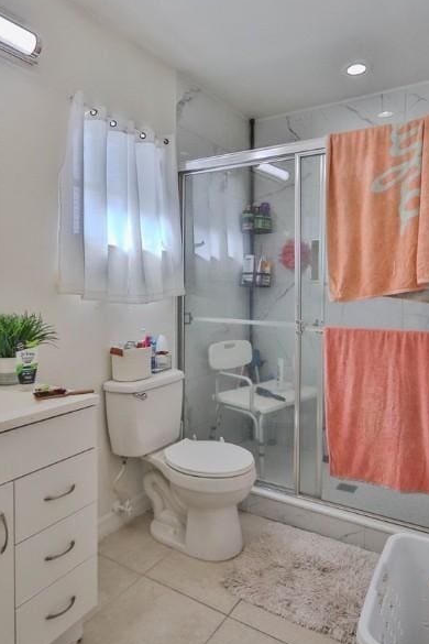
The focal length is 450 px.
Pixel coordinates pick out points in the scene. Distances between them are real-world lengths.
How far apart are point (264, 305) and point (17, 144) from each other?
1540 millimetres

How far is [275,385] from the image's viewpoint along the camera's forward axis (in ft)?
8.34

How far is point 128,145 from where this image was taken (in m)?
2.01

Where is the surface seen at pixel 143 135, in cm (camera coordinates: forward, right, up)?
(210, -35, 91)

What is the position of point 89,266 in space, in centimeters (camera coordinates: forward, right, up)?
(187, -54, 24)

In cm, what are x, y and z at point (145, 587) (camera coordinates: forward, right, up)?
(182, -27, -103)

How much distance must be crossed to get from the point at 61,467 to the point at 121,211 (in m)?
1.16

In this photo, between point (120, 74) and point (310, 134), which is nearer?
point (120, 74)

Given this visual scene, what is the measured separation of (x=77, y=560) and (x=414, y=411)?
1409 millimetres

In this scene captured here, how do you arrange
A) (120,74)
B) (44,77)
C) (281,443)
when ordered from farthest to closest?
(281,443)
(120,74)
(44,77)

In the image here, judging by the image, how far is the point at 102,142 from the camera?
74.9 inches

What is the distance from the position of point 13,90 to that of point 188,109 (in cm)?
122

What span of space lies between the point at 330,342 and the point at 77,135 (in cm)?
145

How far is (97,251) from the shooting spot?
1.89 meters

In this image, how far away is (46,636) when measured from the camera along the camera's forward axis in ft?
4.38

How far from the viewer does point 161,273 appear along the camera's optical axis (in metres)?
2.24

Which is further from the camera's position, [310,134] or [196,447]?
[310,134]

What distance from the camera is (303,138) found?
10.1 ft

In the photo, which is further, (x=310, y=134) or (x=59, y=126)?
(x=310, y=134)

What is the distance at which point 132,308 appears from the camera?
89.1 inches

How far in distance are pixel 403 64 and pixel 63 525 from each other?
2732mm

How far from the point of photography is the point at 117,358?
82.0 inches

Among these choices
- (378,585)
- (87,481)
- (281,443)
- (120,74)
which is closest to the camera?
(378,585)
